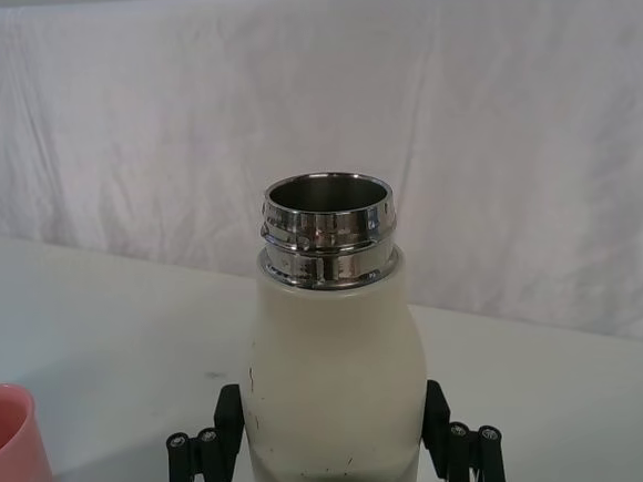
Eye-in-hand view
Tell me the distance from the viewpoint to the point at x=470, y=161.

About 45.5cm.

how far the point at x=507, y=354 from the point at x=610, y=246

About 17.0cm.

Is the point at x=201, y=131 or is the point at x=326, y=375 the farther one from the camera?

The point at x=201, y=131.

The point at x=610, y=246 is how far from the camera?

About 45.2cm.

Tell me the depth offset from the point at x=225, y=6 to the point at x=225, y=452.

About -32.7cm.

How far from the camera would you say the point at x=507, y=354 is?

About 39.7cm.

